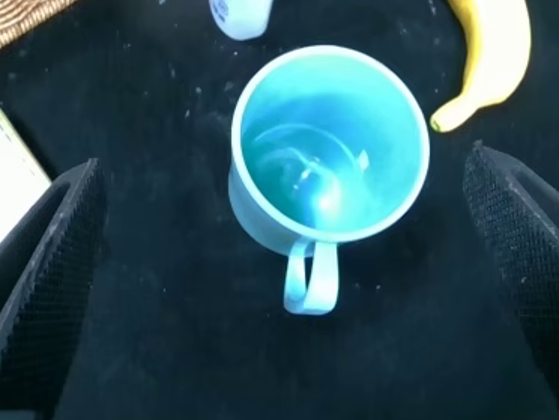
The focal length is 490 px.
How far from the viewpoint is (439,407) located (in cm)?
26.0

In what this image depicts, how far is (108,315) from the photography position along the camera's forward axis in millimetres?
250

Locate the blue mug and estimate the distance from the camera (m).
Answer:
[329,167], 0.266 m

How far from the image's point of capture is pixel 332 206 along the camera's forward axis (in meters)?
0.269

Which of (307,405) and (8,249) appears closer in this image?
(8,249)

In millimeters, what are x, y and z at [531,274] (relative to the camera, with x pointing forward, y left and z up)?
(98, -49, -12)

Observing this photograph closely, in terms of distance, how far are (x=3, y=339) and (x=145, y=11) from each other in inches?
10.54

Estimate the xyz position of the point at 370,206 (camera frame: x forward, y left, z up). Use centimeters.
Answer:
(22.2, -4.1, 0.2)

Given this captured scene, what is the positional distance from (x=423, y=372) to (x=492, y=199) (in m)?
0.179

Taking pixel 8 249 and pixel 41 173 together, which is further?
pixel 41 173

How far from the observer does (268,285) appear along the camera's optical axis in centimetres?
26.5

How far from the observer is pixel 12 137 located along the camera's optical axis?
246 mm

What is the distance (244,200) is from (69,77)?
0.150m

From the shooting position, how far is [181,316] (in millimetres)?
255

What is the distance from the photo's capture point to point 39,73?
272 mm

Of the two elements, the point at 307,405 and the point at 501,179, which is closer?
the point at 501,179

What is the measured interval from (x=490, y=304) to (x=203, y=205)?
0.547 feet

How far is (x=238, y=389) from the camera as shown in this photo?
0.821 ft
